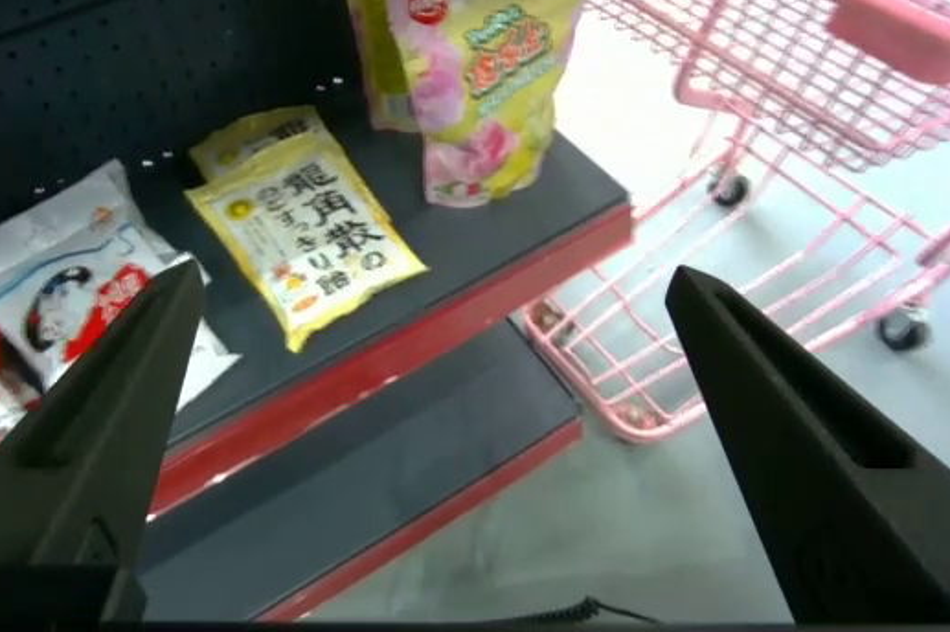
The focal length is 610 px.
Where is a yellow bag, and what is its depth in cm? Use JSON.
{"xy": [294, 215], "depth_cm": 52.3}
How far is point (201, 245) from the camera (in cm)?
54.0
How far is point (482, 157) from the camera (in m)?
0.514
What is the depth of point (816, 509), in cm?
8.5
